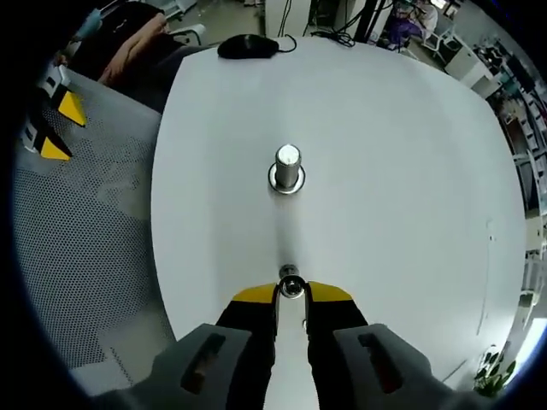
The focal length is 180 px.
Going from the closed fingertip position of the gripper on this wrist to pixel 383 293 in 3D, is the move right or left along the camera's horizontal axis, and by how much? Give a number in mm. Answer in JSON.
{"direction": "right", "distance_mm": 105}

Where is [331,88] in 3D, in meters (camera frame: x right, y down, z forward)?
(0.069, -0.174, 0.222)

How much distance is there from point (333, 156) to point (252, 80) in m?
0.169

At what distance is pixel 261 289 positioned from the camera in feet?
0.280

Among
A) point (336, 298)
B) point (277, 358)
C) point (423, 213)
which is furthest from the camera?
point (423, 213)

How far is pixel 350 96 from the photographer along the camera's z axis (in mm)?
220

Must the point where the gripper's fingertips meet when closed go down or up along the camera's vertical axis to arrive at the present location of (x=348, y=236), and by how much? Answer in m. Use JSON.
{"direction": "up", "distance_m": 0.022}

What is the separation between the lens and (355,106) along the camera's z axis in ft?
0.711

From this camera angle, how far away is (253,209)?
18.6 cm

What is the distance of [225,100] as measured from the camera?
0.213 meters

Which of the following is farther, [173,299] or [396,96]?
[396,96]

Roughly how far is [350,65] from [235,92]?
21.2cm

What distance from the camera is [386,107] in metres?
0.221

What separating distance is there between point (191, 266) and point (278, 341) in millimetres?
127

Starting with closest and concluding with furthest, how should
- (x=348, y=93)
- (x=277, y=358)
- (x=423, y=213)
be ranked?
(x=277, y=358) < (x=423, y=213) < (x=348, y=93)

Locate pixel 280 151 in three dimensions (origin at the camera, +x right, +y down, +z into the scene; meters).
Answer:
(-0.003, -0.039, 0.126)

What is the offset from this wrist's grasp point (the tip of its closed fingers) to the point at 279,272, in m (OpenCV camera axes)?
(-0.017, 0.012, 0.047)

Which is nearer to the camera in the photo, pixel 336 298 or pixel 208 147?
pixel 336 298

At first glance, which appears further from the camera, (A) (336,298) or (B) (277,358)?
(B) (277,358)

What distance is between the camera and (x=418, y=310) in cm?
16.7

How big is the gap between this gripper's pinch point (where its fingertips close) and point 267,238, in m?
0.064

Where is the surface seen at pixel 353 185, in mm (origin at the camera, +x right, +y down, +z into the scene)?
(77, -22, 194)

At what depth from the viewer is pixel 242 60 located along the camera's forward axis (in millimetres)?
234

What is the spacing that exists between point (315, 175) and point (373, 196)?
7.3 centimetres

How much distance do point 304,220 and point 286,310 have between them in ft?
0.322

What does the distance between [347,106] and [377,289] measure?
0.241 meters

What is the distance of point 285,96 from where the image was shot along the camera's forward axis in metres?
0.215
